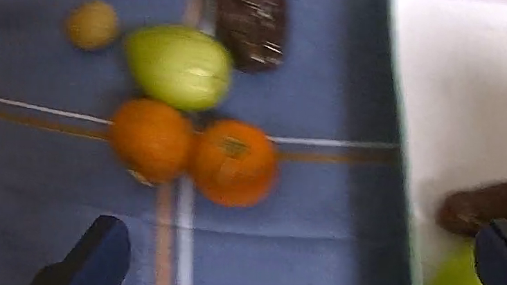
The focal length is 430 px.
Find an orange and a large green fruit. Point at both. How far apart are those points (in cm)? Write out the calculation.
Orange: pixel (151, 135), depth ≈ 16.0 cm
Large green fruit: pixel (181, 66), depth ≈ 17.2 cm
Offset across the image ≈ 2.9 cm
Depth offset = 17.2 - 16.0 = 1.2 cm
Distance = √(offset across the image² + depth offset²) = √(2.9² + 1.2²) = 3.1 cm
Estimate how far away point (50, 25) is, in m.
0.205
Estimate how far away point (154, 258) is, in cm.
16.6
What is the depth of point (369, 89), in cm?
21.0
